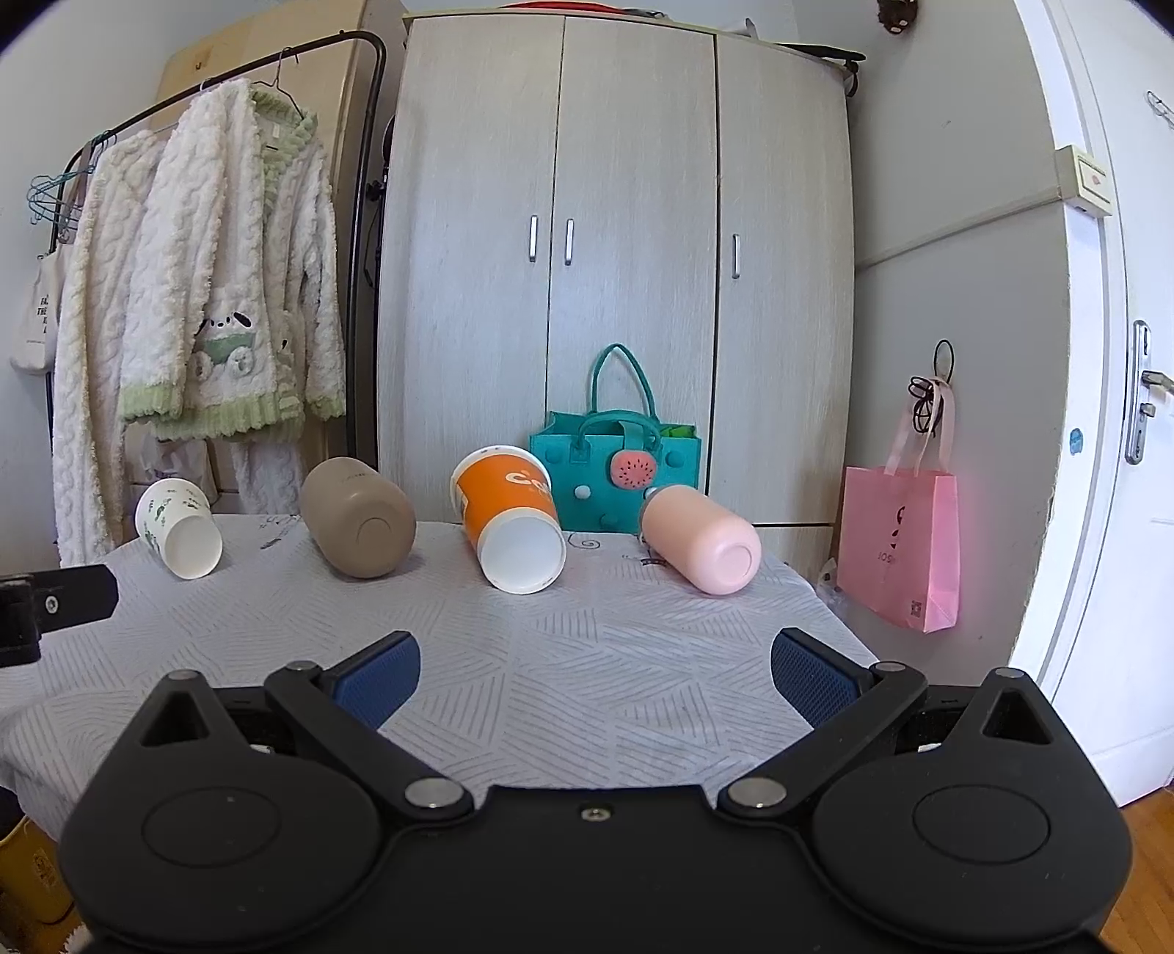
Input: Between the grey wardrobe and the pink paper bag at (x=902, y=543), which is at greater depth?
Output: The grey wardrobe is further.
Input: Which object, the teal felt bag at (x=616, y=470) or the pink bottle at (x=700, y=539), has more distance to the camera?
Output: It would be the teal felt bag.
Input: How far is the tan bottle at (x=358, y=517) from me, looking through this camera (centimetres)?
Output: It's about 35.5 cm away.
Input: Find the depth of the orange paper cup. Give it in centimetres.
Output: Maybe 35.7 cm.
